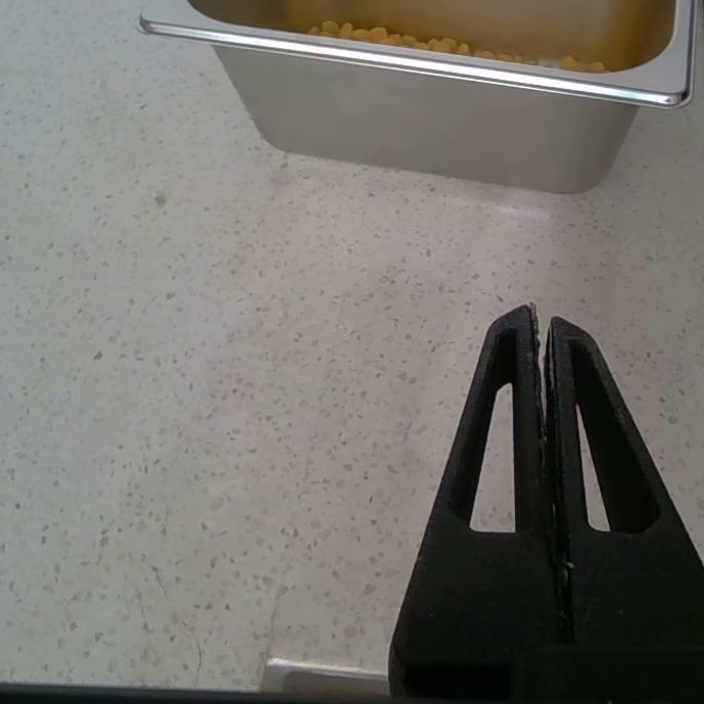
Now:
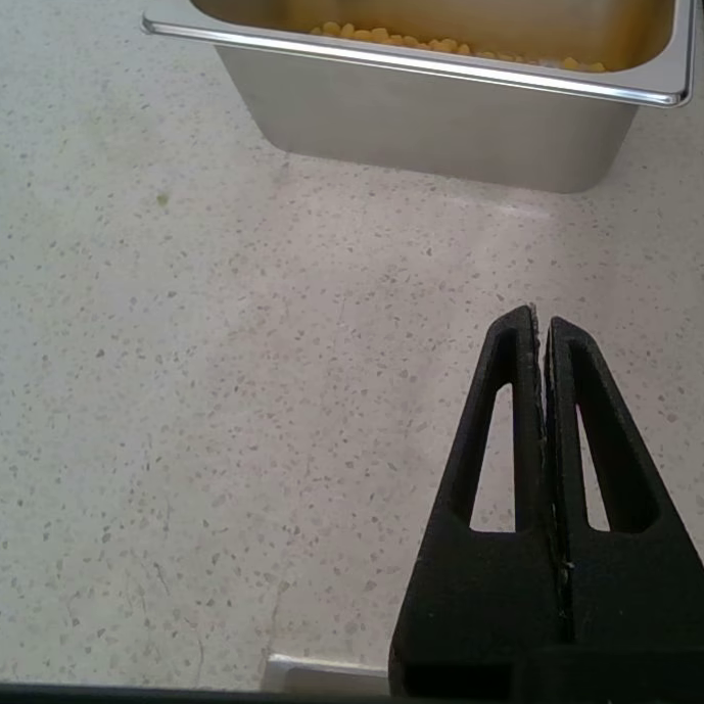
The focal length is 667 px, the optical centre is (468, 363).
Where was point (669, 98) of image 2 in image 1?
[670, 99]
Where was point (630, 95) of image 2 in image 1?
[630, 95]
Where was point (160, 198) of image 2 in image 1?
[159, 199]
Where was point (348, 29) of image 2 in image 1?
[347, 28]
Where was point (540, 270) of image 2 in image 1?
[539, 271]
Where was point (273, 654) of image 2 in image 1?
[271, 658]
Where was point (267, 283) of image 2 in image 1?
[265, 284]
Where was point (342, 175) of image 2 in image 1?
[341, 175]
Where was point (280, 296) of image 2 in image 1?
[279, 298]
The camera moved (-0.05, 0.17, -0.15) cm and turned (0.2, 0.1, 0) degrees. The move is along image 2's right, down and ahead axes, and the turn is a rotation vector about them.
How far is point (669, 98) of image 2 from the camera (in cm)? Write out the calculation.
Match in image 1: (670, 99)
Lens distortion: small
Corrected for the turn = (670, 99) rotated by (-0.2, -0.1, 0) degrees = (668, 102)
Shift in y = 102 - 98 = 4 px, too small to triangulate
Estimated depth ≈ 25.2 cm
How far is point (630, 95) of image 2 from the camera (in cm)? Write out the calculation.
Match in image 1: (630, 95)
Lens distortion: small
Corrected for the turn = (630, 95) rotated by (-0.2, -0.1, 0) degrees = (629, 98)
Shift in y = 98 - 95 = 3 px, too small to triangulate
Estimated depth ≈ 25.0 cm
